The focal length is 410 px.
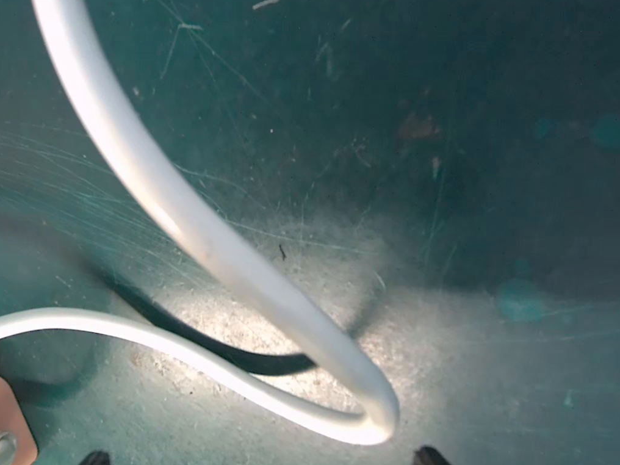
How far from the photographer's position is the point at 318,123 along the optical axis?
127 millimetres

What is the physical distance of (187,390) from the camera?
16.0 centimetres

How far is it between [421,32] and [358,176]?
1.50 inches

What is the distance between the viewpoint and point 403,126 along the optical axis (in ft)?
0.40

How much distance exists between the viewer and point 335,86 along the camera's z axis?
0.12 meters

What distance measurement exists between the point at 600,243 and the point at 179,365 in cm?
14.2

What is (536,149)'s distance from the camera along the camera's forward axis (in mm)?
118

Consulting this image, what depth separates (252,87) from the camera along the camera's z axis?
12.8cm

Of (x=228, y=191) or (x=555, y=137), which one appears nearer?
(x=555, y=137)

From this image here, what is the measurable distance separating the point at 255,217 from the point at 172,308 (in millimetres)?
50

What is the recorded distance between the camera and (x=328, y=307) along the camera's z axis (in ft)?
0.46

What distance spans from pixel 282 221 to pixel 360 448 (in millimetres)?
82

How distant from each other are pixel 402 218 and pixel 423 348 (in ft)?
0.13

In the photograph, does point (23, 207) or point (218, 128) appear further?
point (23, 207)

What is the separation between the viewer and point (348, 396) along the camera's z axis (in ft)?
0.47

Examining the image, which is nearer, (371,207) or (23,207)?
(371,207)

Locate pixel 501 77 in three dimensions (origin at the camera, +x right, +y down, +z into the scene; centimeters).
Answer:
(4.8, -3.7, 11.6)

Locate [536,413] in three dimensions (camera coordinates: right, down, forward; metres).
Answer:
(0.068, 0.052, 0.134)

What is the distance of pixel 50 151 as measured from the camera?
14.6cm

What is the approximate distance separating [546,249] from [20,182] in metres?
0.18

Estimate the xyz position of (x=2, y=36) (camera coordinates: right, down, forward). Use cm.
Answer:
(-11.4, -6.8, 13.9)
